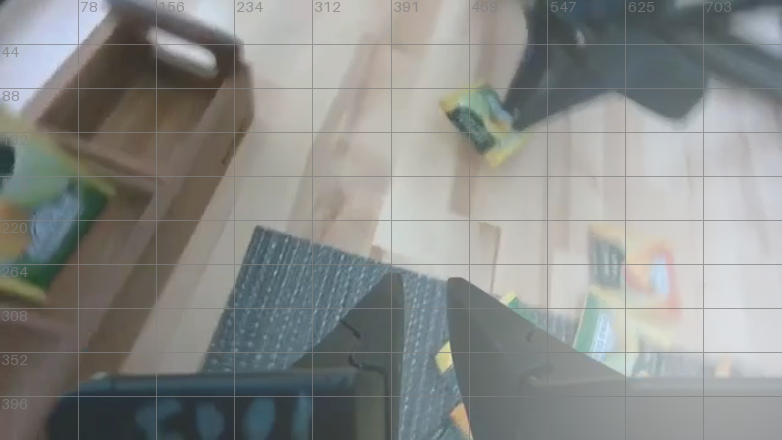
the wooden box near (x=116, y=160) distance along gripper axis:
4 inches
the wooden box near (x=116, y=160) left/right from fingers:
6 inches left
